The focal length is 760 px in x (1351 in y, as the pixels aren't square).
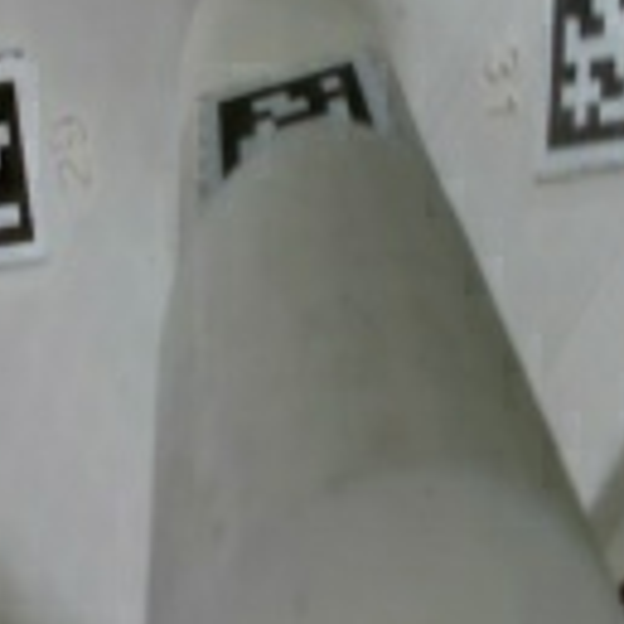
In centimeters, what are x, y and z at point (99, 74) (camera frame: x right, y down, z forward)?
(-4.1, -2.6, 14.3)

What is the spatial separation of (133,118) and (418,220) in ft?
0.274

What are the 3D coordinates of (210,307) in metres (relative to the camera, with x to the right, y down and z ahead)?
(-0.010, 0.000, 0.077)

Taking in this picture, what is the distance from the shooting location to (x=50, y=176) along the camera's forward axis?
0.147m

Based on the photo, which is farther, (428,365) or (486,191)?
(486,191)

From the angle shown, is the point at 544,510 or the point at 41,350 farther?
the point at 41,350

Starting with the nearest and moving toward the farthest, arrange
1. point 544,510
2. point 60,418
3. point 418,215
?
point 544,510
point 418,215
point 60,418

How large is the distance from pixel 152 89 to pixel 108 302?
0.092ft

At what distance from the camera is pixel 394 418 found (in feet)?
0.190

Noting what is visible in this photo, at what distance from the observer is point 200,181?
9.5 centimetres

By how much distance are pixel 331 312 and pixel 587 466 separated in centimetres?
12.6

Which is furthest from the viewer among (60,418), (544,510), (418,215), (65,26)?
(60,418)

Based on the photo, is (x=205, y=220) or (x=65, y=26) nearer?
(x=205, y=220)

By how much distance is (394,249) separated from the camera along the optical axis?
2.85 inches

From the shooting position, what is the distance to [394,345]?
63 millimetres

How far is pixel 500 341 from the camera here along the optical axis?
0.237 feet

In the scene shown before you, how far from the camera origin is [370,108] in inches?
3.90

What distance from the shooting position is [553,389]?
0.560 feet

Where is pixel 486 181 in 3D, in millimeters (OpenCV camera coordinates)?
(35, -15, 157)

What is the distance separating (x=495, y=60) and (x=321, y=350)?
3.86 inches

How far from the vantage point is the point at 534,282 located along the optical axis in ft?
0.538

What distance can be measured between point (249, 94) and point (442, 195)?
3.3cm
